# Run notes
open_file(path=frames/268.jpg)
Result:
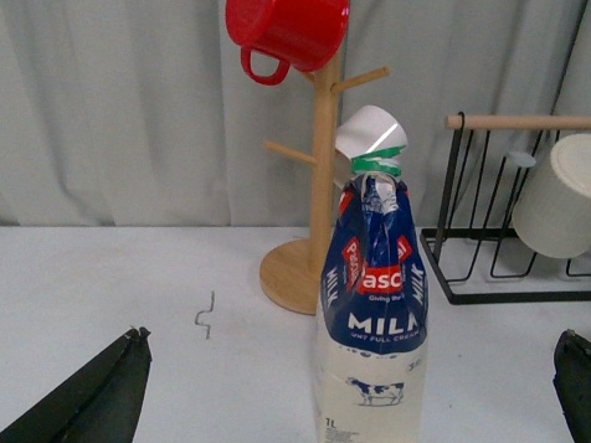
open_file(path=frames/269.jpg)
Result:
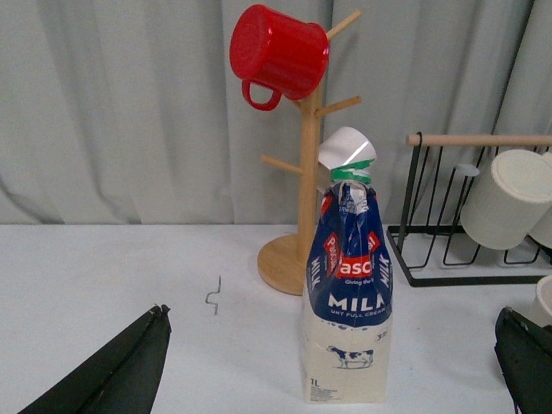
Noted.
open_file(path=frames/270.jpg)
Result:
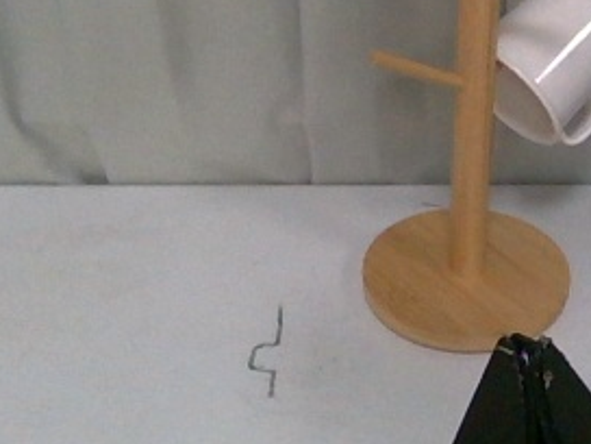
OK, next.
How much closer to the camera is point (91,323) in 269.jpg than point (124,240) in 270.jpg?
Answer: 14.6 cm
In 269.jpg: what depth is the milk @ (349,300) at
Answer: approximately 28.8 cm
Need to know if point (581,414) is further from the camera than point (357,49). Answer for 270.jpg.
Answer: no
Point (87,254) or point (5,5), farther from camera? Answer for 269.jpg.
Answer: point (87,254)
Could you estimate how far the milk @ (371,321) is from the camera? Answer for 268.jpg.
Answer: approximately 29.1 cm
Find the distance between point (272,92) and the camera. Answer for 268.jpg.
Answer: approximately 50.6 cm
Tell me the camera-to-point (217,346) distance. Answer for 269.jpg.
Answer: approximately 41.7 cm
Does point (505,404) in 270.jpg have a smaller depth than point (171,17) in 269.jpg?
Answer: yes
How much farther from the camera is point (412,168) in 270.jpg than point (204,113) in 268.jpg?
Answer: 8.2 cm
